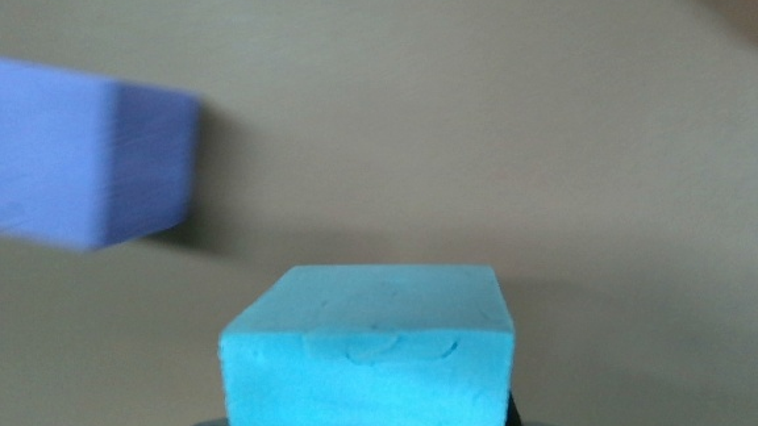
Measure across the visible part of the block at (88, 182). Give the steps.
Actual size ≈ 6.0 cm
Edge pixels: (82, 248), (100, 76)
Apparent size = √((100 − 82)² + (248 − 76)²) = 173 px
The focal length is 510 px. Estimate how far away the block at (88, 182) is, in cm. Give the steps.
Depth = focal length × actual size / apparent size = 510 × 6.0 / 173 = 17.7 cm
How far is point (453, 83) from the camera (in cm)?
22.1
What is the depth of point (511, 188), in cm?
22.5
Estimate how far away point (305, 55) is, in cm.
22.3
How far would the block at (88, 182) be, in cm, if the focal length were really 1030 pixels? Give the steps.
Depth = focal length × actual size / apparent size = 1030 × 6.0 / 173 = 35.7 cm
